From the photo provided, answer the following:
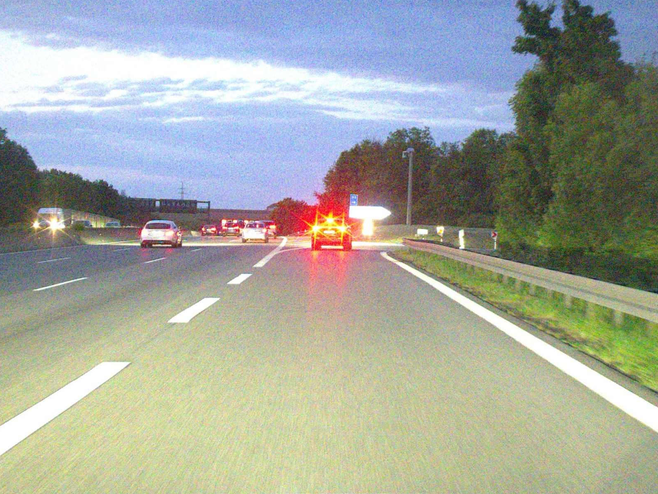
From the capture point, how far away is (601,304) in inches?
795

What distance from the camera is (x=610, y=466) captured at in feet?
28.4

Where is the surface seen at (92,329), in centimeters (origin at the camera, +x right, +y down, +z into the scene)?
(-315, 110, 1895)

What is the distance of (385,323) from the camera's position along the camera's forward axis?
66.2 feet

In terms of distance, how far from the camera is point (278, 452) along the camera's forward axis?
9.16m

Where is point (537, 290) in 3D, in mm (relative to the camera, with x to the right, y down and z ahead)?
(4100, 849, 27721)

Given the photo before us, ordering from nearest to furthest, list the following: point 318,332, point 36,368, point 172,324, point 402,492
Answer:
point 402,492 → point 36,368 → point 318,332 → point 172,324

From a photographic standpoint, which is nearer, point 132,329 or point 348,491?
point 348,491

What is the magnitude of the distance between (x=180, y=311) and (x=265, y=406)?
11561mm

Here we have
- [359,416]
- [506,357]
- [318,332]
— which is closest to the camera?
[359,416]

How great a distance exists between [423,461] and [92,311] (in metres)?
14.3

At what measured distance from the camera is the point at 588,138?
127 ft

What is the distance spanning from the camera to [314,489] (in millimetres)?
7917

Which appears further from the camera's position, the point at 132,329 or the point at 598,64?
the point at 598,64

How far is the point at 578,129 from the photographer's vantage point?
39.0 m

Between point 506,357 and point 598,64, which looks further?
point 598,64

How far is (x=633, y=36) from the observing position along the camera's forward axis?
41.8 m

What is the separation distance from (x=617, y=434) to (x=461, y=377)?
3.77m

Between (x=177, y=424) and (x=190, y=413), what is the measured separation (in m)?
0.61

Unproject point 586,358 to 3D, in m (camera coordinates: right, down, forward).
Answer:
(2.75, 1.18, 15.07)

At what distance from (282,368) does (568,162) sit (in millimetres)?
27999

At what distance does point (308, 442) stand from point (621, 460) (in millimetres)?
2114

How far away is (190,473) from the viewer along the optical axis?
8.36 m
